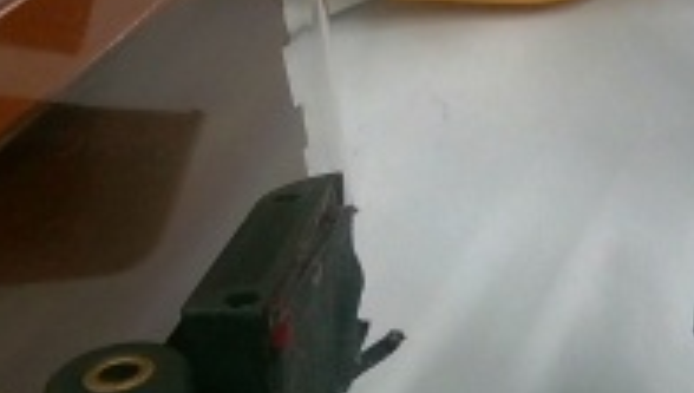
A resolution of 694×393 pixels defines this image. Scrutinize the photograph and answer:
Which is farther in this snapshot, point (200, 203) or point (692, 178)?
point (692, 178)

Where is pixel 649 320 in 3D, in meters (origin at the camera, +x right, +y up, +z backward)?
(0.052, -0.021, -0.126)

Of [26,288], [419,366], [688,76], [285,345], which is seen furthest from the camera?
[688,76]

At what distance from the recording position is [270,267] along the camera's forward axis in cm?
7.2

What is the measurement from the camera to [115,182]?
9.6 cm

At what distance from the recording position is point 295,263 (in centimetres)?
7.3

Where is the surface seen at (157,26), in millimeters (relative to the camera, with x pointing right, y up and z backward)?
(-21, 20, -93)

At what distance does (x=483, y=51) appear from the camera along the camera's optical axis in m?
0.17

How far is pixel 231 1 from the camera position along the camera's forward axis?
0.10 meters

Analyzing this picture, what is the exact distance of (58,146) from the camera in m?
0.09

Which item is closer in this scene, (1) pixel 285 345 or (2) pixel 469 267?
(1) pixel 285 345

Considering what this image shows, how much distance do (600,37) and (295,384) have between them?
134mm

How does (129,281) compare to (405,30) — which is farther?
(405,30)

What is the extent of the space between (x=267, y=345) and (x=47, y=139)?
3.7 cm

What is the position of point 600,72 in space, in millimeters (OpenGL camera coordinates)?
(57, 28, -166)

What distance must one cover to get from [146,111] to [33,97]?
0.01 metres

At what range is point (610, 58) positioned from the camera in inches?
6.65

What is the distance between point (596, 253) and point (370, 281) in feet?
0.14

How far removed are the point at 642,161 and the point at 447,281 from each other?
0.05 meters

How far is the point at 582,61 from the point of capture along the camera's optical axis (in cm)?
16.9

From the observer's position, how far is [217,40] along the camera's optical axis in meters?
0.10

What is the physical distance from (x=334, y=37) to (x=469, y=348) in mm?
85

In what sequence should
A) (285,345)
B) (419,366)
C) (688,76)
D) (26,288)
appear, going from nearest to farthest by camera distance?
(285,345), (26,288), (419,366), (688,76)
